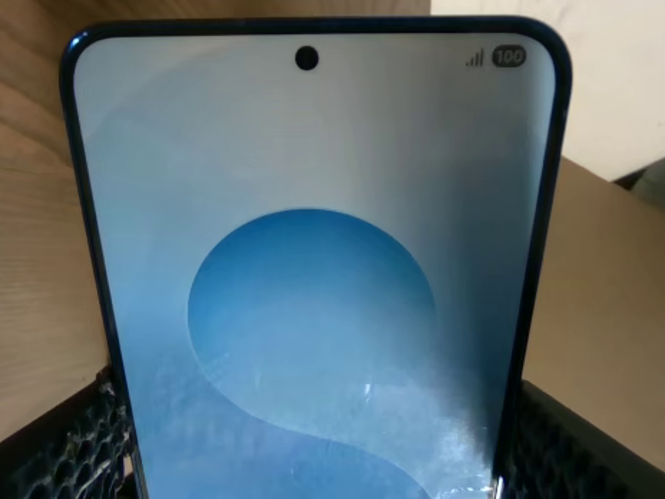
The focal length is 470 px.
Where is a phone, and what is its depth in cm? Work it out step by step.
Position in the image: (316, 157)
Opposite edges: (93, 258), (541, 258)
Size in pixels = 541 - 93 = 448 px
Physical size ~ 7.6 cm
Depth = focal length * physical size / size in pixels = 470 * 7.6 / 448 = 8.0 cm
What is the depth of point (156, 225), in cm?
7.9
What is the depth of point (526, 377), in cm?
77.1
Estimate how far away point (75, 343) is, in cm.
35.6
